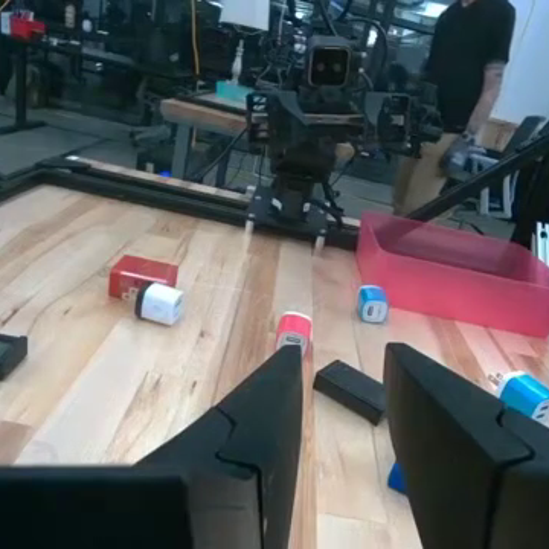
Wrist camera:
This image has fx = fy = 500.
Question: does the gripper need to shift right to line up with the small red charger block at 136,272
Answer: No

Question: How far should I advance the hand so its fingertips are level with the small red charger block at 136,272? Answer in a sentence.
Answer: Looking down the gripper's axis, the fingertips are behind the small red charger block at 136,272 by 13.6 in.

